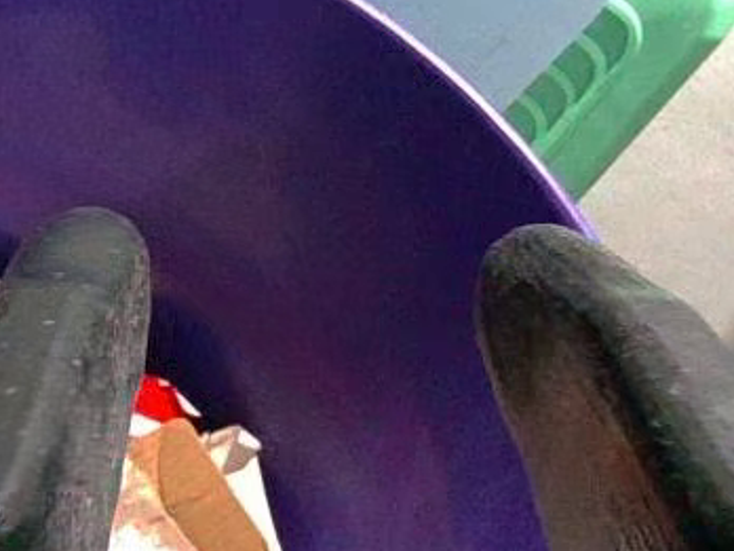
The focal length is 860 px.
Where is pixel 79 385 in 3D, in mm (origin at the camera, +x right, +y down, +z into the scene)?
(-22, 8, 64)

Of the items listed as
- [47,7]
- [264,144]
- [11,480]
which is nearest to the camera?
[11,480]

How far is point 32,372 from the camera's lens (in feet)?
0.204

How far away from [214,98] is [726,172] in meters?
0.805

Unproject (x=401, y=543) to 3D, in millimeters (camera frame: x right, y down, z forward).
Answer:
(11, 98, 328)

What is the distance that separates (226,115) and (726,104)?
77.2cm

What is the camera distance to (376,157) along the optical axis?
12.38 inches

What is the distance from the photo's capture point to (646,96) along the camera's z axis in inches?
25.32

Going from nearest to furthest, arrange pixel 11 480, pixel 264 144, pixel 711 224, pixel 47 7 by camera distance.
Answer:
pixel 11 480 → pixel 47 7 → pixel 264 144 → pixel 711 224

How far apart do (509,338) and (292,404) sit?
0.282 metres

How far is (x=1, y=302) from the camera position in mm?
69

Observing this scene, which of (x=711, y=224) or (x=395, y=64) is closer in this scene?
(x=395, y=64)

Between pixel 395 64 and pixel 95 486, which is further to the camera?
pixel 395 64

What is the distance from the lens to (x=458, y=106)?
298 millimetres

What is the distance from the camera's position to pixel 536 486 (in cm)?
9.3

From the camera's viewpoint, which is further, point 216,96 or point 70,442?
point 216,96

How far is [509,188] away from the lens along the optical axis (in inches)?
11.82

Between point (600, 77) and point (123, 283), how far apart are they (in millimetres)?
617

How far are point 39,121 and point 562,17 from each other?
0.233 meters

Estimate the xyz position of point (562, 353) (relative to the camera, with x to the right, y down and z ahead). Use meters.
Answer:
(0.018, 0.007, 0.084)

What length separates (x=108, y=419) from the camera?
0.229 ft

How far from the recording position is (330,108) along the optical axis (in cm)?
30.8

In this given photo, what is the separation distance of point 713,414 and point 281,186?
0.893ft
